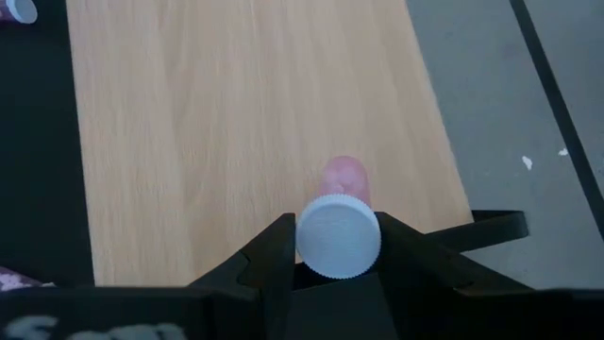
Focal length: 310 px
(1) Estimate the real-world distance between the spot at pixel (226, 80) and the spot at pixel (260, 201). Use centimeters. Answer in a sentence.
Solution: The distance of the spot at pixel (226, 80) from the spot at pixel (260, 201) is about 7.2 cm.
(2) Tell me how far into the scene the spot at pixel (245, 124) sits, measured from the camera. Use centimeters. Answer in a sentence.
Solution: Along the camera's viewing axis, the spot at pixel (245, 124) is 16.9 cm out.
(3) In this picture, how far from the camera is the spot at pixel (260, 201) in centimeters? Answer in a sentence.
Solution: From the lens, the spot at pixel (260, 201) is about 16.2 cm away.
